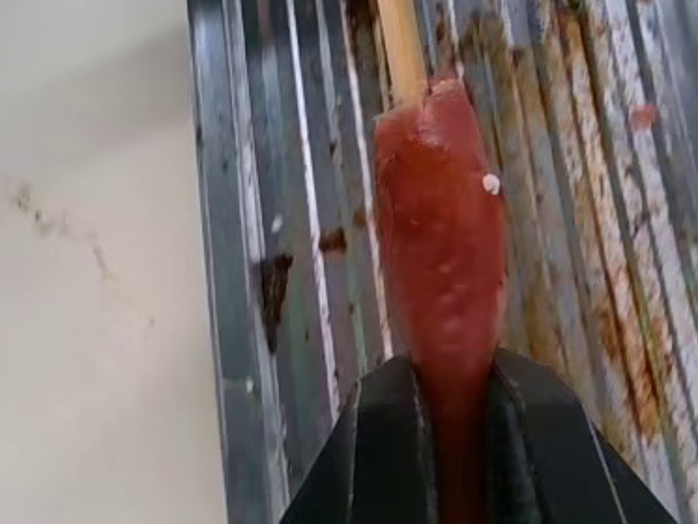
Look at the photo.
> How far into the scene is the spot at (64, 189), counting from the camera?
16.8 cm
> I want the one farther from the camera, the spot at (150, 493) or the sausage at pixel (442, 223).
The spot at (150, 493)
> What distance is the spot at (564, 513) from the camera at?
6.2 cm
